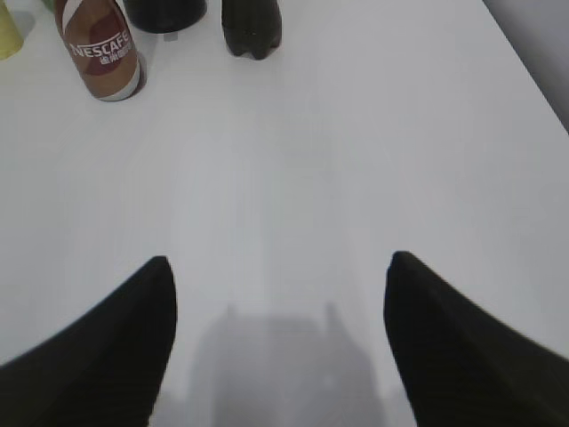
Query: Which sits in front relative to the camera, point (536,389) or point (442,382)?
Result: The closer one is point (536,389).
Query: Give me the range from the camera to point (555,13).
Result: Around 18.5 inches.
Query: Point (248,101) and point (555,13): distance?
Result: Straight line: 13.6 inches.
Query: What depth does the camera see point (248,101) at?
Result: Point (248,101) sits about 16.7 inches away.
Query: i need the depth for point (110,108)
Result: Around 16.6 inches.
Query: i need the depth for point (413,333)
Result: Somewhere near 3.9 inches.
